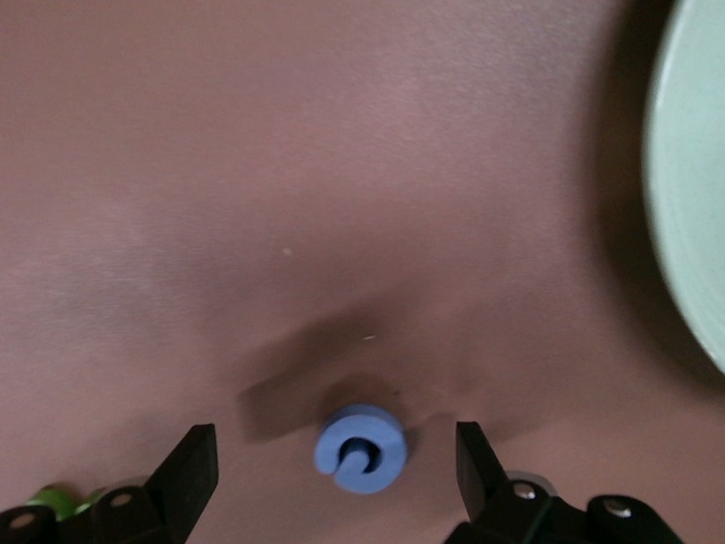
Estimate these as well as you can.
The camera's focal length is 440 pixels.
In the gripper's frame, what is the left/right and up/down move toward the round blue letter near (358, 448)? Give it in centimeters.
right by 0.8 / down by 0.1

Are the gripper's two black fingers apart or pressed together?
The two black fingers are apart, with a wide gap between them.

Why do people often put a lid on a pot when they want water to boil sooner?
A lid traps heat and steam, so the water heats up faster.

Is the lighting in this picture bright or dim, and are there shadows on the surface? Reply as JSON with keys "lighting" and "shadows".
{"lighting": "dim", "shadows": true}

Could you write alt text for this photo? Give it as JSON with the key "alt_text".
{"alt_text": "A small blue curled piece lies on a pinkish-brown surface near two black gripper fingers, with the edge of a pale green round object at the right."}

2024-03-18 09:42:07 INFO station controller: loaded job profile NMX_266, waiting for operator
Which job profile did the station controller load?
NMX_266

